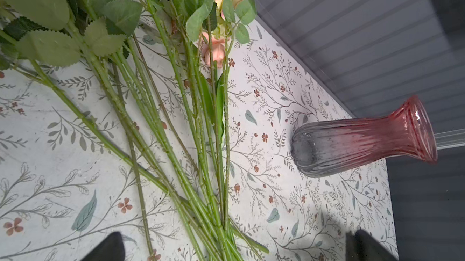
What is the Euclidean distance from the gripper fingertips to the pink vase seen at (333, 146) in meters? Leave out the unit. 0.359
